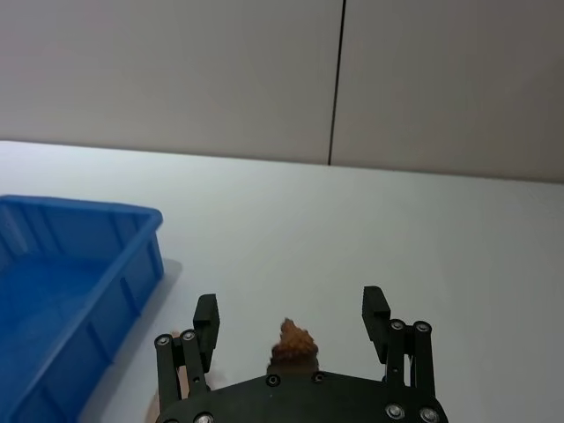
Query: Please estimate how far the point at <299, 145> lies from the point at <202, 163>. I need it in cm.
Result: Close to 15.5 centimetres.
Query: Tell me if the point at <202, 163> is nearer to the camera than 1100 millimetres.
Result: yes
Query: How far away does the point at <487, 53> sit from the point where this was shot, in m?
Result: Maybe 0.433 metres.
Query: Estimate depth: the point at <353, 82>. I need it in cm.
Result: Approximately 47.9 centimetres.
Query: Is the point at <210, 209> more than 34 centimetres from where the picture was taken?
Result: yes
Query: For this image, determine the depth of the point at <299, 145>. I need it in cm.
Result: I'd estimate 54.5 centimetres.
